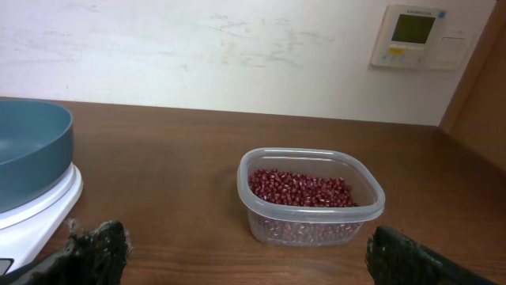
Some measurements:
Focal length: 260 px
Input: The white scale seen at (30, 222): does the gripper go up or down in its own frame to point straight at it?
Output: Down
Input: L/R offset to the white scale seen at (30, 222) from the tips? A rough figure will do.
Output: Left by 23 cm
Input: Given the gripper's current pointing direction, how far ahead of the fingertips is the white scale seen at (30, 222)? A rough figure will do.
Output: 13 cm
